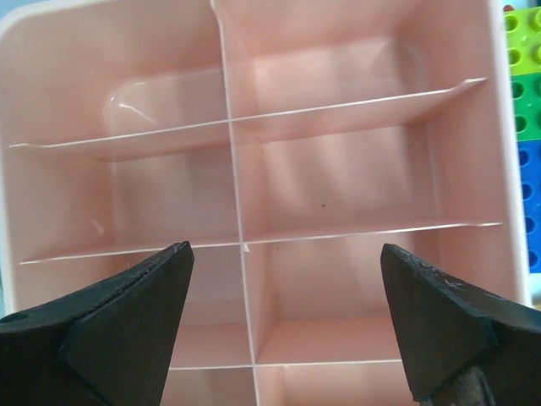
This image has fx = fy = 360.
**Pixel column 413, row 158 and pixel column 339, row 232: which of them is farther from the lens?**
pixel column 413, row 158

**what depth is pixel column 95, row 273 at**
0.235 m

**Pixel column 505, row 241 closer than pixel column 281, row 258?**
yes

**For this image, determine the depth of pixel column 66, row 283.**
0.210 m

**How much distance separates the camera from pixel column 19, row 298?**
0.182 m

